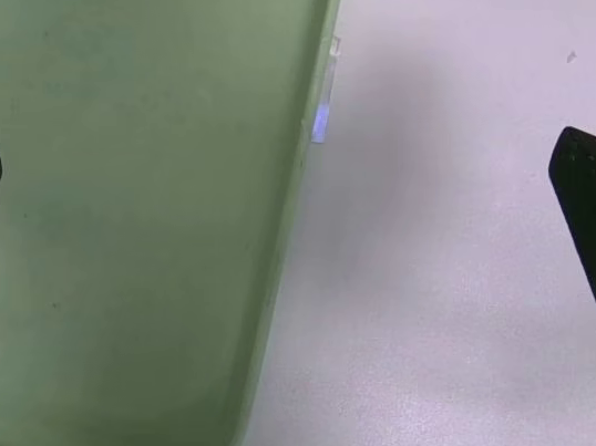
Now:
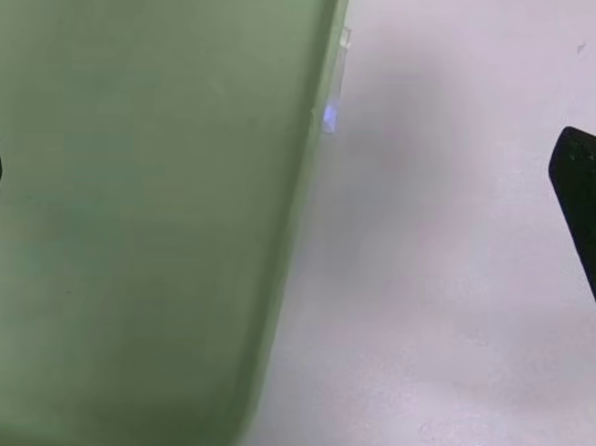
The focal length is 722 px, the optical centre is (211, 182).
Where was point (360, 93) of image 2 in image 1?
[351, 99]
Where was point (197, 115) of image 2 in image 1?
[186, 123]
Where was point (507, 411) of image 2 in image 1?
[502, 420]
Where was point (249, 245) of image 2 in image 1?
[240, 254]
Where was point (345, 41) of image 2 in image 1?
[334, 50]
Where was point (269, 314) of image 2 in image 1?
[261, 325]
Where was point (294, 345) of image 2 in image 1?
[286, 356]
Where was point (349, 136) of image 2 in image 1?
[340, 143]
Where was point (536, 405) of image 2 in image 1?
[531, 414]
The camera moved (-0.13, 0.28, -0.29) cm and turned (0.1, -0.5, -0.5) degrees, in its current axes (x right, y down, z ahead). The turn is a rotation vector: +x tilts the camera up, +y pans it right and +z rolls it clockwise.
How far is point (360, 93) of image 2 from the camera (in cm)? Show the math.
Match in image 1: (351, 99)
Lens distortion: small
Without the rotation = (351, 99) rotated by (-0.1, 0.5, 0.5) degrees = (358, 101)
Shift in y = 101 - 93 = 8 px, too small to triangulate
Estimated depth ≈ 20.4 cm
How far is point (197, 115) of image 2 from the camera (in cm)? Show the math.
Match in image 1: (186, 123)
Lens distortion: small
Without the rotation = (186, 123) rotated by (-0.1, 0.5, 0.5) degrees = (193, 124)
Shift in y = 124 - 115 = 9 px, too small to triangulate
Estimated depth ≈ 20.8 cm
